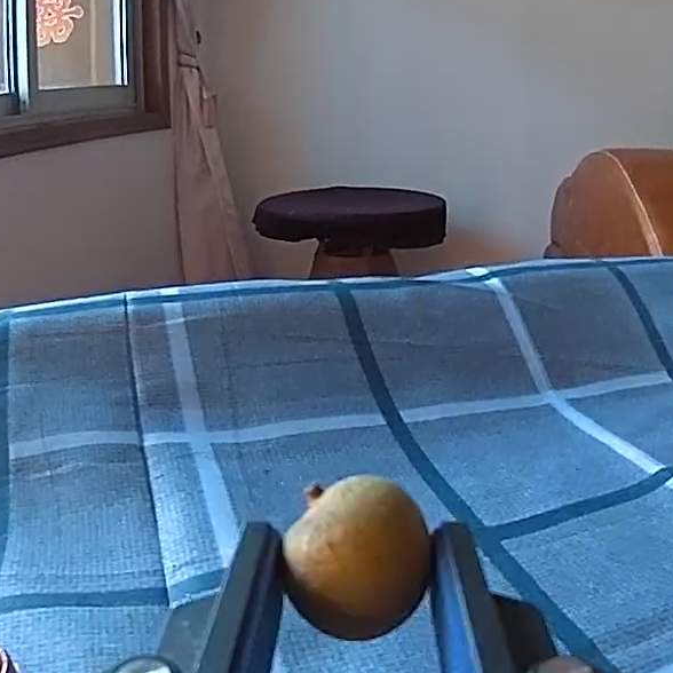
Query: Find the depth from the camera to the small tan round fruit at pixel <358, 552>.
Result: Estimated at 10.7 cm.
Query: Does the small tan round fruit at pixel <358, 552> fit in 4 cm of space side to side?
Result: yes
